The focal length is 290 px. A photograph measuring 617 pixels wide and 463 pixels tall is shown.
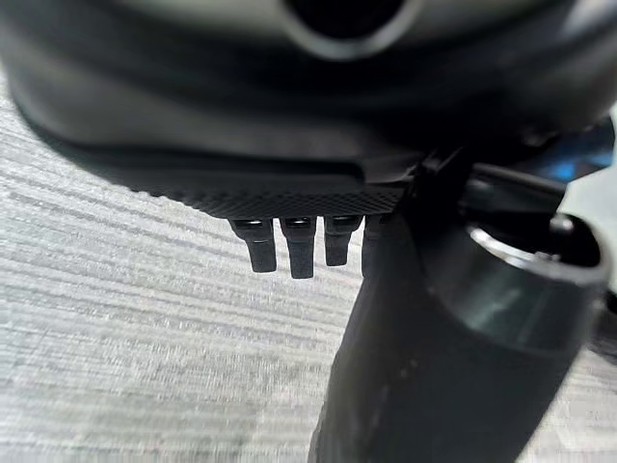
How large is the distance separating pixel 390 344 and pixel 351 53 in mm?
53

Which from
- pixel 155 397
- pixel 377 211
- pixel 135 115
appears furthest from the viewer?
pixel 155 397

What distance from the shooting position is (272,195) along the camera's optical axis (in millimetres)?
76

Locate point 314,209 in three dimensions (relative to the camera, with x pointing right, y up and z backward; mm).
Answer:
(-2, 11, -92)

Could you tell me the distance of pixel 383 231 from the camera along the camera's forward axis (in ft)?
0.254

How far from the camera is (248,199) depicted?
0.259ft

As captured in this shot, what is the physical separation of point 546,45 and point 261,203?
0.066 meters

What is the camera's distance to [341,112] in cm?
5.0

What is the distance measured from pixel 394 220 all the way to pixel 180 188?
5.1 cm

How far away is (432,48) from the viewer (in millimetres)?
40

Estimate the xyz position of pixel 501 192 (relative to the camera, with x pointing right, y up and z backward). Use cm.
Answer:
(3.7, 1.1, -6.0)

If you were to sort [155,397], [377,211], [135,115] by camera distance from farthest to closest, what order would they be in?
[155,397]
[377,211]
[135,115]

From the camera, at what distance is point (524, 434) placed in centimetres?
6.2

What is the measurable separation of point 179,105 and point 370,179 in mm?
43

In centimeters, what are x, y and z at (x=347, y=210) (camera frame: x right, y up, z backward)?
(0.8, 1.0, -9.3)

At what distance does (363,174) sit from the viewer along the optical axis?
0.221 feet

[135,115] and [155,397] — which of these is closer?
[135,115]

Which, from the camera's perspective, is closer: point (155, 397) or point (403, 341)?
point (403, 341)

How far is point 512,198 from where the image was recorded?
60 mm

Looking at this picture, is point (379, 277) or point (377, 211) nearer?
point (379, 277)

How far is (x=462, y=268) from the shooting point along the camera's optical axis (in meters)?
0.057

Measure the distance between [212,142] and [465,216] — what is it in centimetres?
5.2
